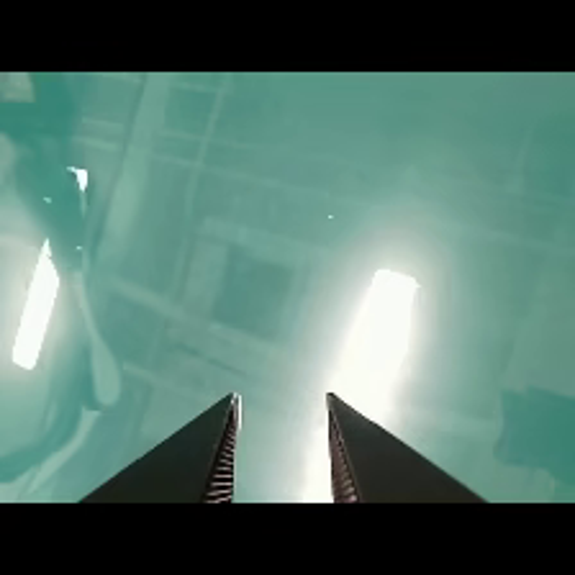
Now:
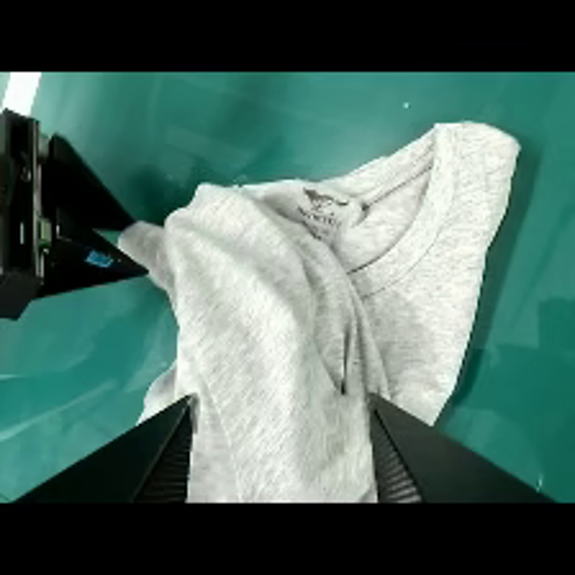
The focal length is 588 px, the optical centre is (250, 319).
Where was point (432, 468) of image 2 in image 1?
on the gripper
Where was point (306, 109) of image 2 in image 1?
[249, 219]
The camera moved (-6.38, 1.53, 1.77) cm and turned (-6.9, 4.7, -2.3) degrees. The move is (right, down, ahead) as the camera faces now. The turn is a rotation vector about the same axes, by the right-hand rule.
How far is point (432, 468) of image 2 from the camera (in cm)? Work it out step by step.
Same point in image 1: it moves with the camera, so can't triangulate
Estimated depth ~ 12.6 cm
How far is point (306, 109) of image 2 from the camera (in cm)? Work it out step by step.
Same point in image 1: (249, 219)
Lens distortion: small
Corrected for the turn = (249, 219) rotated by (6.9, -4.7, 2.3) degrees = (205, 143)
Parallax in x = 205 - 306 = -101 px
Pixels from centre = 205 - 250 = -45 px
Depth = (focal length * move right - pixels from centre * move ahead) / parallax = (588 * (-6.38) - (-45) * 1.77) / (-101) = (-3751.44 - (-79.65)) / (-101) = -3671.79 / (-101) = 36.4 cm
